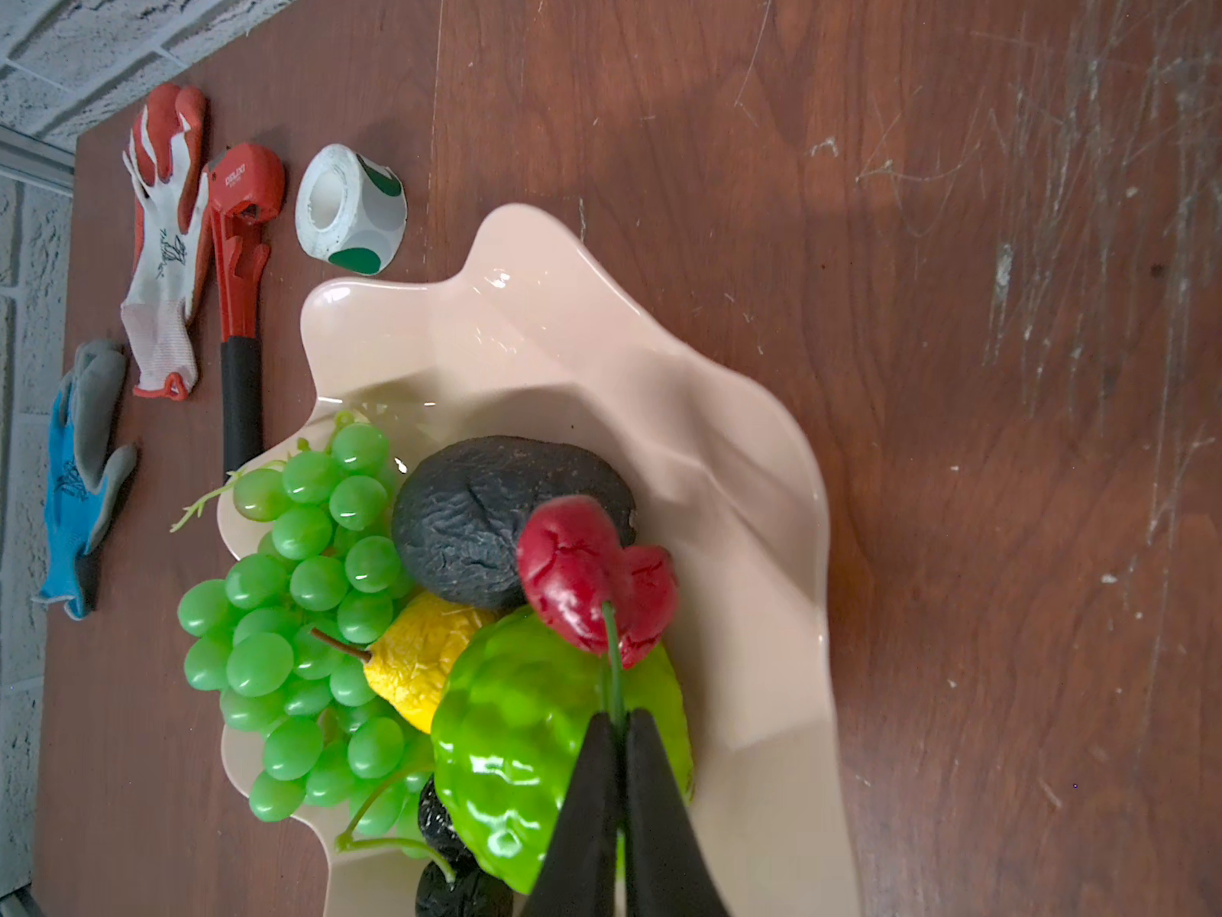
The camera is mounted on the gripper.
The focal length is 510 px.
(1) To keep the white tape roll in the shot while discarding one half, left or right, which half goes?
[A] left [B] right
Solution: [B]
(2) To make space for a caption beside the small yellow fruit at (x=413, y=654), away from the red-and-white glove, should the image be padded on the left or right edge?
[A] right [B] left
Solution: [A]
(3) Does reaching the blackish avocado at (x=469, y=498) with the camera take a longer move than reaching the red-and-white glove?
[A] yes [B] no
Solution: [B]
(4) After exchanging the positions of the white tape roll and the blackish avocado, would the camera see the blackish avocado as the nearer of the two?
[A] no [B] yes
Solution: [A]
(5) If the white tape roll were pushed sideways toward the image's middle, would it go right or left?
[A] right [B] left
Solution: [A]
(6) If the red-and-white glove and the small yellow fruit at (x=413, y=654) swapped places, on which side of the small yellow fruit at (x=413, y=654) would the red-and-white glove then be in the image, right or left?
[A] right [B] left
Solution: [A]
